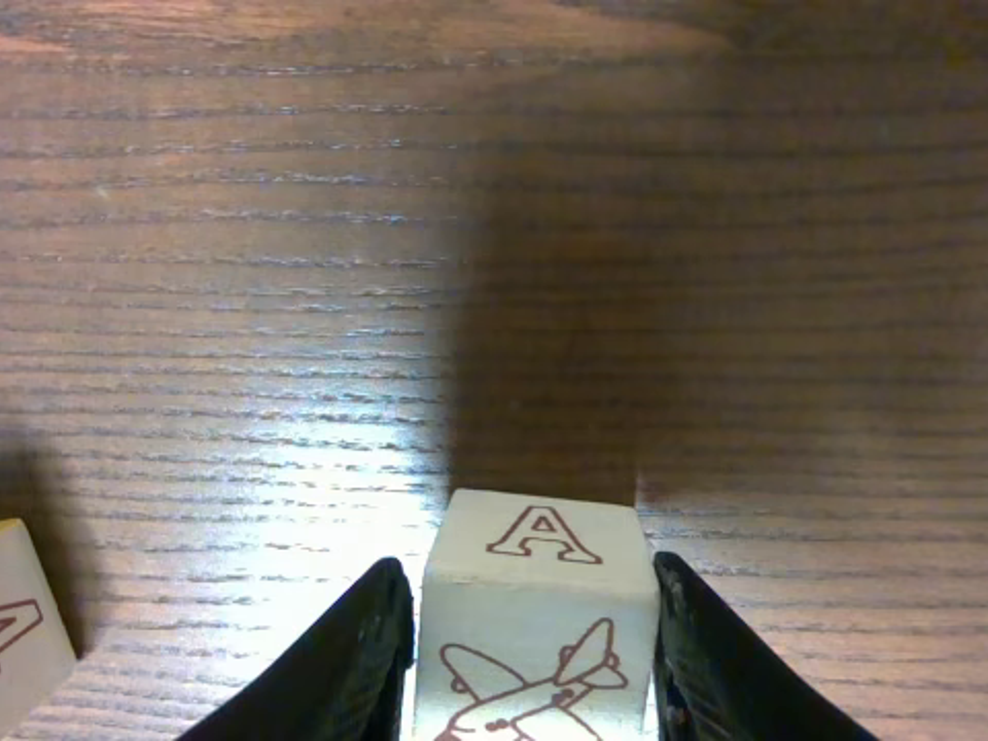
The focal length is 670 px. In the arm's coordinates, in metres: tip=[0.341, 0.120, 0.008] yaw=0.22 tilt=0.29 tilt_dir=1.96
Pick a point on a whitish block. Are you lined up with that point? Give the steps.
Whitish block: pixel (538, 583)
Where the gripper would land: (515, 613)
Gap right in the image ≈ 0.003 m
Gap up in the image ≈ 0.011 m
Image right, in the arm's axes = (cos(yaw), sin(yaw)) = (cos(0.22), sin(0.22)) = (0.976, 0.218)
Image up, in the arm's axes = (-sin(yaw), cos(yaw)) = (-0.218, 0.976)
Move = gap right × image right + gap up × image up = 0.003 × (0.976, 0.218) + 0.011 × (-0.218, 0.976) = (0.001, 0.011) m
Target = tip + move = (0.341, 0.120) + (0.001, 0.011) = (0.342, 0.131) m
Distance to move = √(0.001² + 0.011²) = 0.011 m
Lined up (within 0.02 m)? 0.011 < 0.02, so yes
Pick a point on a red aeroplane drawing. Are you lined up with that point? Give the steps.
Red aeroplane drawing: pixel (519, 711)
Where the gripper would land: (515, 613)
Gap right in the image ≈ 0.002 m
Gap up in the image ≈ -0.007 m
Image right, in the arm's axes = (cos(yaw), sin(yaw)) = (cos(0.22), sin(0.22)) = (0.976, 0.218)
Image up, in the arm's axes = (-sin(yaw), cos(yaw)) = (-0.218, 0.976)
Move = gap right × image right + gap up × image up = 0.002 × (0.976, 0.218) + (-0.007) × (-0.218, 0.976) = (0.003, -0.006) m
Target = tip + move = (0.341, 0.120) + (0.003, -0.006) = (0.344, 0.114) m
Distance to move = √(0.003² + (-0.006)²) = 0.007 m
Lined up (within 0.02 m)? 0.007 < 0.02, so yes
